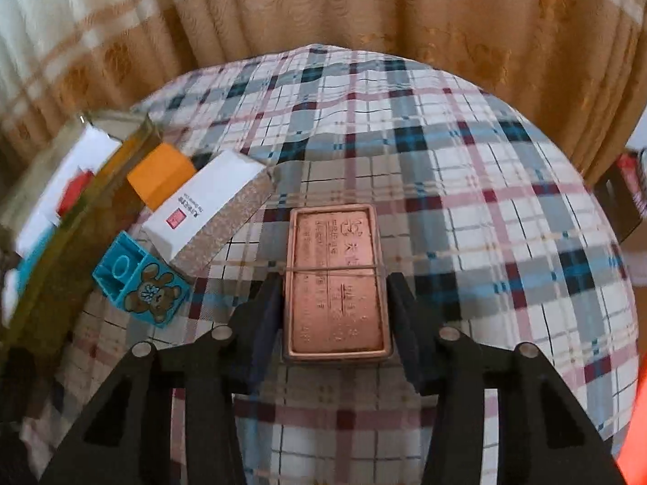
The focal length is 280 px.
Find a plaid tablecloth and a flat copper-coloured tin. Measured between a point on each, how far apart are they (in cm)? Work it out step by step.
Plaid tablecloth: at (489, 213), depth ≈ 13.5 cm
Flat copper-coloured tin: at (335, 281), depth ≈ 11.0 cm
Difference in the image plane ≈ 8.8 cm
Depth difference = 13.5 − 11.0 = 2.5 cm
Distance = √(difference in the image plane² + depth difference²) = √(8.8² + 2.5²) = 9.1 cm
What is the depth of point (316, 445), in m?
0.084
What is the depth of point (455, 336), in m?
0.074
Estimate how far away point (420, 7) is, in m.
0.281
